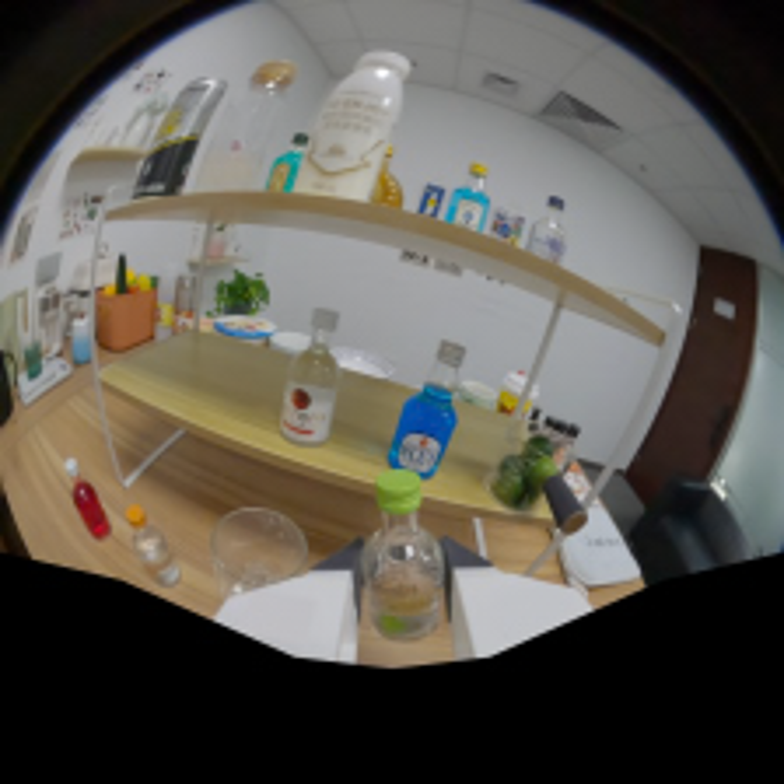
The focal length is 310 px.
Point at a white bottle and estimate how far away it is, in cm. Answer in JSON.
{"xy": [337, 152], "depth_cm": 13.5}
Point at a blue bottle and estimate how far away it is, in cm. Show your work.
Position in the image: (428, 421)
Edge pixels: (408, 401), (455, 416)
Span in the image = √((455 − 408)² + (416 − 401)²) = 49 px
True span ≈ 3.3 cm
Depth = focal length × true span / span in the image = 310 × 3.3 / 49 = 20.9 cm
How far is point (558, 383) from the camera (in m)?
2.023
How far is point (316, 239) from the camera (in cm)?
177.3
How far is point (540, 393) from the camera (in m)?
2.066
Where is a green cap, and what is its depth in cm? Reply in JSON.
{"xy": [397, 491], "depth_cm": 9.6}
